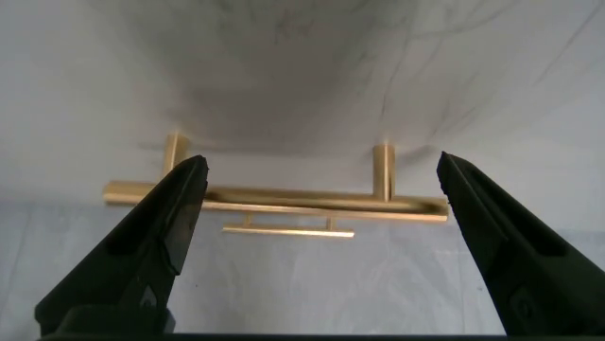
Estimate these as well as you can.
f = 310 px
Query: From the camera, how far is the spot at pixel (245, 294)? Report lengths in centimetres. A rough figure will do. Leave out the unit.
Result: 53
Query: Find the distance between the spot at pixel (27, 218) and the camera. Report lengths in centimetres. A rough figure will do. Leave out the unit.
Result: 56
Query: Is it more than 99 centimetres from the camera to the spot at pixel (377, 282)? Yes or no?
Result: No
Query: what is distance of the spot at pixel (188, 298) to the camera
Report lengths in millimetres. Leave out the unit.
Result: 528
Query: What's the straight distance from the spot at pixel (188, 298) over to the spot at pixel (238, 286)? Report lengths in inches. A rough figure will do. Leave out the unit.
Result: 3
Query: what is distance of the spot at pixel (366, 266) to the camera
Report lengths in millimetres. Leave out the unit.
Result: 547
